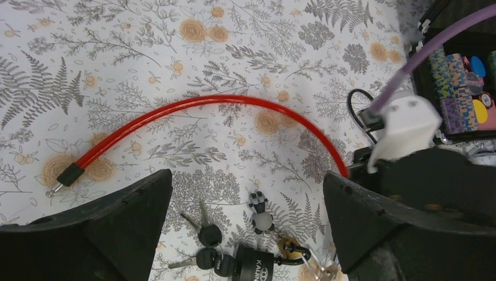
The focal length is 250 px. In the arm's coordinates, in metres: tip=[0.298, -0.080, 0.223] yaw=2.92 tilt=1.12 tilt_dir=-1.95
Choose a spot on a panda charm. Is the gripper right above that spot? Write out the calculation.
Panda charm: at (262, 219)
Spot straight below the gripper: (200, 188)
Offset right in the image: about 0.088 m
Offset up in the image: about -0.043 m
Image right, in the arm's axes = (cos(yaw), sin(yaw)) = (cos(2.92), sin(2.92)) = (-0.976, 0.220)
Image up, in the arm's axes = (-sin(yaw), cos(yaw)) = (-0.220, -0.976)
Move = offset right * image right + offset up * image up = 0.088 * (-0.976, 0.220) + (-0.043) * (-0.220, -0.976) = (-0.076, 0.061) m
New position = tip + move = (0.298, -0.080) + (-0.076, 0.061) = (0.222, -0.019) m
Distance to move = sqrt((-0.076)^2 + 0.061^2) = 0.097 m
Lined up (within 0.02 m)? 0.097 >= 0.02, so no
